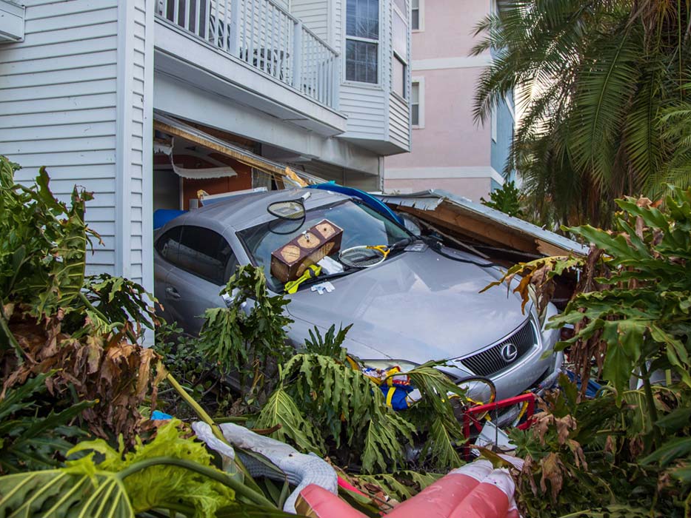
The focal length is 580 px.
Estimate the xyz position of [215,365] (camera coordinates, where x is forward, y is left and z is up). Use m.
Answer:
(3.49, 0.76, -0.63)

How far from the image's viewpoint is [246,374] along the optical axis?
341 centimetres

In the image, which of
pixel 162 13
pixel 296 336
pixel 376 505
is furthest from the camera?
pixel 162 13

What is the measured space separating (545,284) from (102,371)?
177 cm

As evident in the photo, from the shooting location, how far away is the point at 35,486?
1335 mm

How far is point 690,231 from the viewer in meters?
1.86

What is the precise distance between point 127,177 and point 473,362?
324 cm

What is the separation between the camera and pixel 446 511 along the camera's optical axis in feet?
6.67

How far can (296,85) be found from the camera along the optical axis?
28.0 ft

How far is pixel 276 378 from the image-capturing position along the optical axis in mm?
3405

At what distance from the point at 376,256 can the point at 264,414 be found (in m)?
2.48

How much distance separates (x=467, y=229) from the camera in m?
6.04

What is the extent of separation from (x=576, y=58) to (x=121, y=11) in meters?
6.66

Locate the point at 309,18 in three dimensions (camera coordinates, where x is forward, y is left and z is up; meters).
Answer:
(11.19, 0.67, 4.60)

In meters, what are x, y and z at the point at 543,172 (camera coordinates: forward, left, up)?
(10.30, -3.53, 1.55)

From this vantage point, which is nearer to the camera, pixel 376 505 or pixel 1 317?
pixel 1 317

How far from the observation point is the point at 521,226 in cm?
567

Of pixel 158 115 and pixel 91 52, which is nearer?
pixel 91 52

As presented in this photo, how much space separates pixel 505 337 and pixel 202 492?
9.49 ft

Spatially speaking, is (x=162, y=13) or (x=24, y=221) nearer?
(x=24, y=221)

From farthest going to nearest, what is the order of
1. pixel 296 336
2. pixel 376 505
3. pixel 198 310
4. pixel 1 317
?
pixel 198 310
pixel 296 336
pixel 376 505
pixel 1 317

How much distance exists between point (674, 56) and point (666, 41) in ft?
1.72

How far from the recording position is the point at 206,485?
5.11ft
